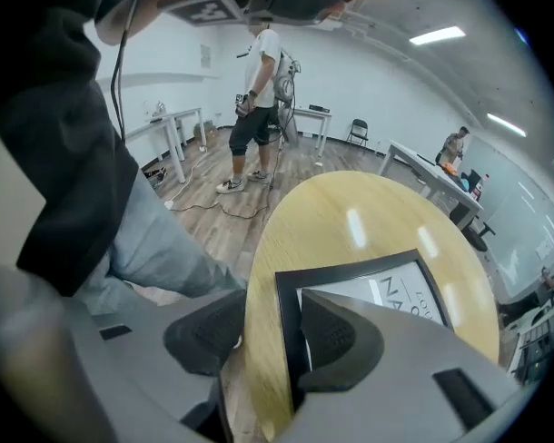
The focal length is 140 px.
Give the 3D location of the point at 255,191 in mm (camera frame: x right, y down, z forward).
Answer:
(-227, -326, 1442)

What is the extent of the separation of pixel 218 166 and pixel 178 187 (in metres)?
0.630

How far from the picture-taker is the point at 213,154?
2.046m

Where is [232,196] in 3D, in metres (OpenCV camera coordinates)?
(-0.445, -0.254, 1.343)

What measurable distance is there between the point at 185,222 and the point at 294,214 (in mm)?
1192

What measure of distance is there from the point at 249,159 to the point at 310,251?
7.012ft

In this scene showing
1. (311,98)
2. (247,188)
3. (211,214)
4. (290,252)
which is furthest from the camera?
(311,98)

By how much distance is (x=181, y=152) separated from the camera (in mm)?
1763

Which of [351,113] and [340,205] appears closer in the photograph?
[340,205]

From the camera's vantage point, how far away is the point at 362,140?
130.24 inches

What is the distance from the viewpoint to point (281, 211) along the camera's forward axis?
197 mm

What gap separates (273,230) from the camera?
6.83 inches

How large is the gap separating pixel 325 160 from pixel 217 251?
91.87 inches

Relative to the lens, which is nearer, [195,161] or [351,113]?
[195,161]

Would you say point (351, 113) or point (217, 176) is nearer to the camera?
point (217, 176)

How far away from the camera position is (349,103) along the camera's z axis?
2725 mm

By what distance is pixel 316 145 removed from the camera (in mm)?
2729

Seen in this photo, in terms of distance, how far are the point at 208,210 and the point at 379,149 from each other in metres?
4.790

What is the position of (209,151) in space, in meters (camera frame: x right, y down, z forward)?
(-1.199, -1.265, 2.154)

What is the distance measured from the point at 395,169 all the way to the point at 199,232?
171.93 inches

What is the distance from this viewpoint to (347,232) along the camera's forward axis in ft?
0.614

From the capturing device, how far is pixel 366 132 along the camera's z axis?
303.5 cm

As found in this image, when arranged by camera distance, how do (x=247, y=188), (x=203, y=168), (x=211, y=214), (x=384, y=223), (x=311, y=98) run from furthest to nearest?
(x=311, y=98) > (x=203, y=168) > (x=247, y=188) > (x=211, y=214) > (x=384, y=223)
